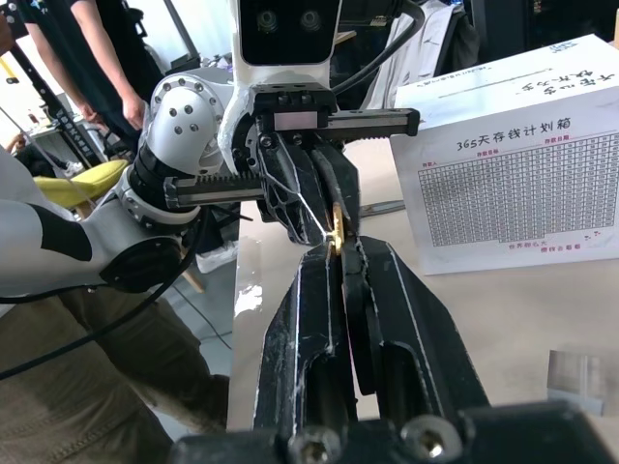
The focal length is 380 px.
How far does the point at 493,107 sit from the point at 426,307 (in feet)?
0.850

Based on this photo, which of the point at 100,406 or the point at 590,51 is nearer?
the point at 590,51

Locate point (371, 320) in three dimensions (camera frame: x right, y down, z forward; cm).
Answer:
(1.2, 1.6, 6.6)

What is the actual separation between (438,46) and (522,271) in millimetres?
863

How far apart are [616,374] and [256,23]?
30.8cm

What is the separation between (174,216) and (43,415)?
337 millimetres

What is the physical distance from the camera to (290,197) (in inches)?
5.51

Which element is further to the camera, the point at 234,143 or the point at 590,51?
the point at 590,51

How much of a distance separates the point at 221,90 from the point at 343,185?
17.6 centimetres

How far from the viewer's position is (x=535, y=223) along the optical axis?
0.298m

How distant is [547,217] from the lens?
0.292 meters

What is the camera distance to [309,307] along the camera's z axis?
0.227ft

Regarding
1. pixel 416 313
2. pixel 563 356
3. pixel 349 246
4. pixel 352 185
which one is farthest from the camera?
pixel 563 356

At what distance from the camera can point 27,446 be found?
450 millimetres

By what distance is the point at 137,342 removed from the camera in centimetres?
70.4

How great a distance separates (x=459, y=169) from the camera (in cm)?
29.5

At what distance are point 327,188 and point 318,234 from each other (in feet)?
0.059

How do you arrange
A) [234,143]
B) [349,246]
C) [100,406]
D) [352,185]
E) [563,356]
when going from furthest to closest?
[100,406], [563,356], [234,143], [352,185], [349,246]

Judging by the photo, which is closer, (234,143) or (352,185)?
(352,185)

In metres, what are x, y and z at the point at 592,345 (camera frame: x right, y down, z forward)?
(0.211, 0.084, 0.275)

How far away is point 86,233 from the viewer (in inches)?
11.70

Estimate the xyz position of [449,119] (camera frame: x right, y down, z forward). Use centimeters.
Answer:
(11.0, -8.5, 28.7)

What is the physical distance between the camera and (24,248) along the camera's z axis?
256 mm
